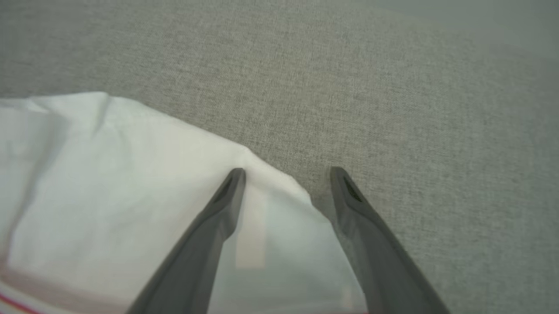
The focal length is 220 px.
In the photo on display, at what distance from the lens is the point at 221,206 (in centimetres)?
7.9

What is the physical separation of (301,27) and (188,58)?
69mm

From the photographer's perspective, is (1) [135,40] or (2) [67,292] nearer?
(2) [67,292]

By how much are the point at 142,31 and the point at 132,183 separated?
0.280 ft

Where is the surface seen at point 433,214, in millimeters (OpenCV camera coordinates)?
(75, 28, 102)

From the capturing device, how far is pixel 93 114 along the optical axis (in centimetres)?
10.2

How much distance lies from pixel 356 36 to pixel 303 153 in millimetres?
84

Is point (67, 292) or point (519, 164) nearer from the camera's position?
point (67, 292)

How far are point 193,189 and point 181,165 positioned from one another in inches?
0.50

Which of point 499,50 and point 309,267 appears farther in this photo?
point 499,50

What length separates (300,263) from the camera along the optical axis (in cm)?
9.2

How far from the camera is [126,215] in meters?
0.09

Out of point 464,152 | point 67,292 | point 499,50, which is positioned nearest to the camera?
point 67,292

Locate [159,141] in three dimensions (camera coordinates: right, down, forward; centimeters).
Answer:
(-5.7, -0.7, 10.2)

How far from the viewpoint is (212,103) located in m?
0.11

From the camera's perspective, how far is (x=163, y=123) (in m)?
0.10

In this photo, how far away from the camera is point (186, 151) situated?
102 millimetres

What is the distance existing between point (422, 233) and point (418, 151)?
4.0 cm

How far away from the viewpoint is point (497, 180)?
4.33 inches

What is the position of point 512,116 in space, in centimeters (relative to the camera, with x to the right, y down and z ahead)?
(14.1, -2.4, 12.2)

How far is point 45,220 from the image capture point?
0.09 metres

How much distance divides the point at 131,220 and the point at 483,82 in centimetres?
20.9

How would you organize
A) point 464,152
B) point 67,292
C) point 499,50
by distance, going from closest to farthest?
1. point 67,292
2. point 464,152
3. point 499,50
